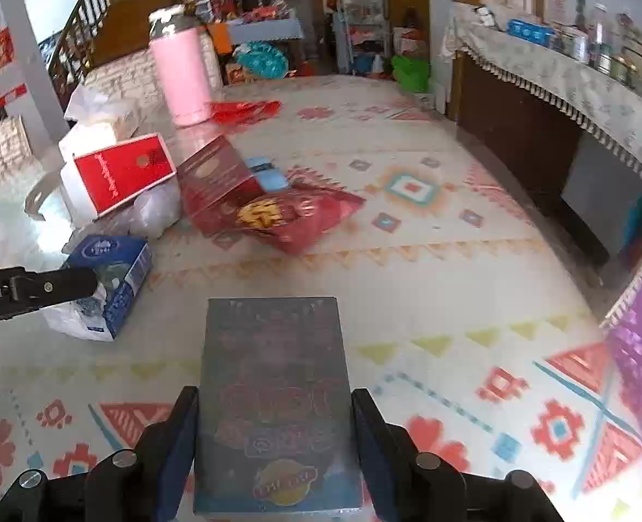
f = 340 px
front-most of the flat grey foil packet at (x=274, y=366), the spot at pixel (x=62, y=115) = flat grey foil packet at (x=274, y=366)
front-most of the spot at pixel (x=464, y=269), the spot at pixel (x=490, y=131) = spot at pixel (x=464, y=269)
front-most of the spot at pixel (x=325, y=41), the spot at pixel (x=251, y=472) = spot at pixel (x=251, y=472)
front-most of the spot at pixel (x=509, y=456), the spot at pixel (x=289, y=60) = spot at pixel (x=509, y=456)
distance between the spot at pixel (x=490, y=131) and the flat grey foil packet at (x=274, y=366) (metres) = 1.525
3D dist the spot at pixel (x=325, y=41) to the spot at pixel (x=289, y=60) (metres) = 1.593
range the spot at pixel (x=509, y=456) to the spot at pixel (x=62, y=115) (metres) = 3.422
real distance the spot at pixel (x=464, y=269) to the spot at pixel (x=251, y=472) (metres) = 0.175
